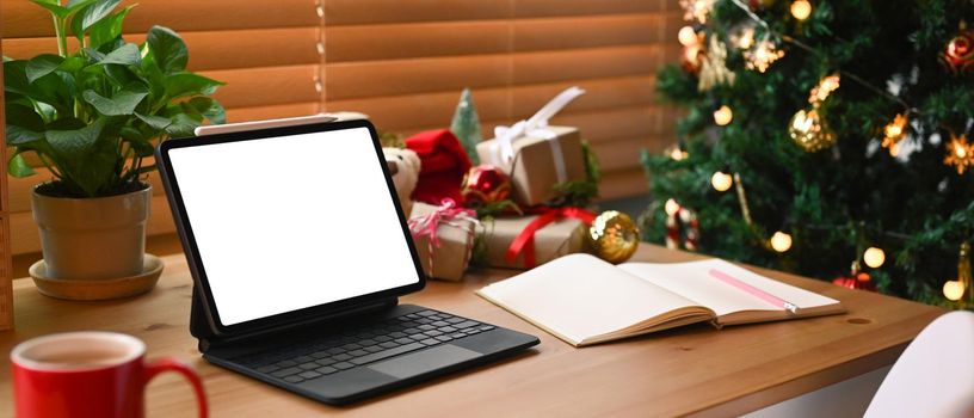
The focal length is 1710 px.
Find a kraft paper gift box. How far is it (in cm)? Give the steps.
Position in the image: (538, 161)
Edges: (481, 160), (583, 155)
Size in the image = sqrt((583 - 481)**2 + (160 - 155)**2) = 102 px
Real size ~ 11.1 cm
Depth = focal length * real size / size in the image = 1710 * 11.1 / 102 = 186.1 cm
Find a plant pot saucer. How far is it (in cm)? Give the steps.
Position in the image: (97, 284)
Edges: (34, 283), (158, 280)
Size in the image = sqrt((158 - 34)**2 + (283 - 280)**2) = 124 px
Real size ~ 11.9 cm
Depth = focal length * real size / size in the image = 1710 * 11.9 / 124 = 164.1 cm
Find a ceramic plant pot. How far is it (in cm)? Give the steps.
Position in the image: (93, 234)
Edges: (41, 237), (145, 233)
Size in the image = sqrt((145 - 41)**2 + (237 - 233)**2) = 104 px
Real size ~ 9.9 cm
Depth = focal length * real size / size in the image = 1710 * 9.9 / 104 = 162.8 cm
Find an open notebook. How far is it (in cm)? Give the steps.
Position in the image: (646, 297)
Edges: (481, 294), (843, 308)
Size in the image = sqrt((843 - 481)**2 + (308 - 294)**2) = 362 px
Real size ~ 34.5 cm
Depth = focal length * real size / size in the image = 1710 * 34.5 / 362 = 163.0 cm
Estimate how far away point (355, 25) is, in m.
2.202
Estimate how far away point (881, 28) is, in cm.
219.7
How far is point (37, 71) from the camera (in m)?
1.557
